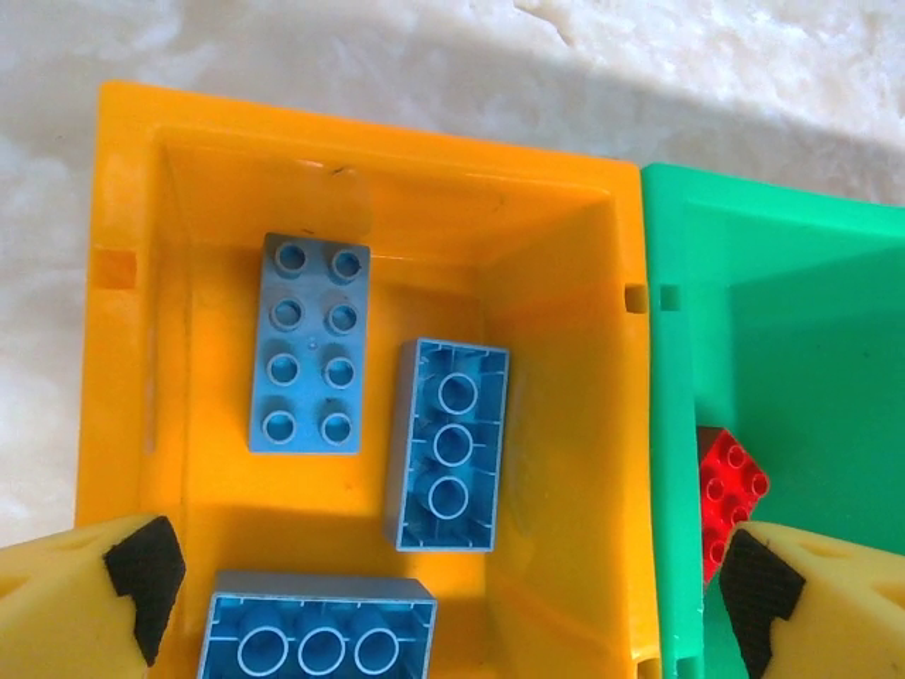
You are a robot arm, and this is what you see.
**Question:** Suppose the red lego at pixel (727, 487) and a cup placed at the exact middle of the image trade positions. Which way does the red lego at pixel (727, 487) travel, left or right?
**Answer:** left

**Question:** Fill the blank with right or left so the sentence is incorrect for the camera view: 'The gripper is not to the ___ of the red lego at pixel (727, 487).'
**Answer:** left

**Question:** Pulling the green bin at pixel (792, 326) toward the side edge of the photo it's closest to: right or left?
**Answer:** right

